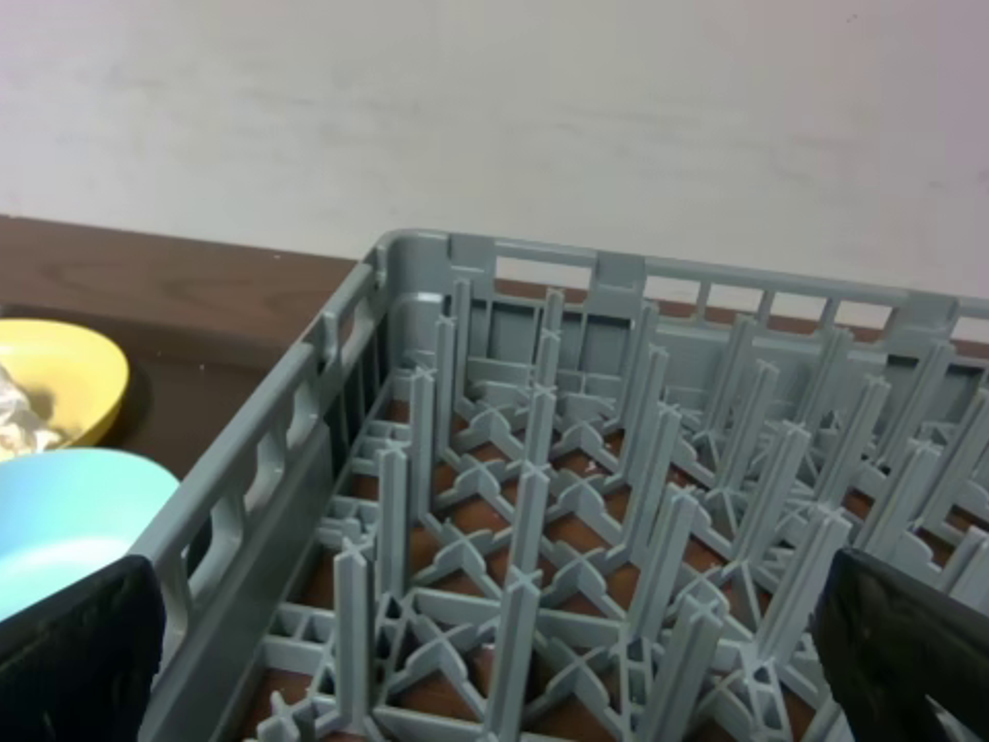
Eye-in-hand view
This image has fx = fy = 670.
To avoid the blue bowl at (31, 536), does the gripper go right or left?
right

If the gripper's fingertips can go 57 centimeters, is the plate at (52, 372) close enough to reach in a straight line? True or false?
true

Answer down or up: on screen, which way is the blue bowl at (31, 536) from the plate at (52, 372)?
down

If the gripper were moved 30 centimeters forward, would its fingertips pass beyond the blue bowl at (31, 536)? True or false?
true

